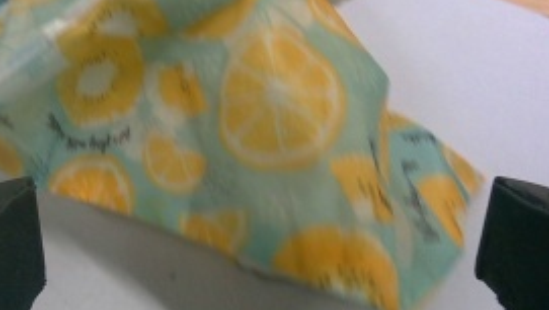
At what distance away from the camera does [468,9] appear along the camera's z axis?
14.54 inches

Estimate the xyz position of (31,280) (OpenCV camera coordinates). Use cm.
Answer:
(-4.6, 2.4, 7.7)

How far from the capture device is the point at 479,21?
1.180ft

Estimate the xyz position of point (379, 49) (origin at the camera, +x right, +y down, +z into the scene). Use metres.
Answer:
(0.074, -0.075, 0.328)

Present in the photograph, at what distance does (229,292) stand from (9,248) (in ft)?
0.48

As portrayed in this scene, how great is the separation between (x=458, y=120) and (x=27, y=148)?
24.8 cm

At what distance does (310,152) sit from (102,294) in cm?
11.9

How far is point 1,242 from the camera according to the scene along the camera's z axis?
2.62 inches

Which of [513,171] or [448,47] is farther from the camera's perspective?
[448,47]

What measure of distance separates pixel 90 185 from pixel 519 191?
6.57 inches

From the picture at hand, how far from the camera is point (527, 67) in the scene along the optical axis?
32.6 cm

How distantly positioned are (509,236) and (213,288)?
0.478 feet

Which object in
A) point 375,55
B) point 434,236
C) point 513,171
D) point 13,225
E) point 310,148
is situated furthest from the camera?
point 375,55

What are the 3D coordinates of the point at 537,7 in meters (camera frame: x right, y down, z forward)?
(0.228, -0.129, 0.419)

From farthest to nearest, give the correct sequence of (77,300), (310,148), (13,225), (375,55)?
(375,55) → (77,300) → (310,148) → (13,225)

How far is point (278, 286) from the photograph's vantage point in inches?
8.20

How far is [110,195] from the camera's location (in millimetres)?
191

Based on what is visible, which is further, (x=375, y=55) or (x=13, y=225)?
(x=375, y=55)

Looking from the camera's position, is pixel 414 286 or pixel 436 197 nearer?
pixel 414 286

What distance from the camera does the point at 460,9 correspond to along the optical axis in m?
0.37

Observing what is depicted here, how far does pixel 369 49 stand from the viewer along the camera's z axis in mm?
327

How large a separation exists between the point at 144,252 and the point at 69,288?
3.9 centimetres

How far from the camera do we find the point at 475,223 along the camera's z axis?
9.47 inches
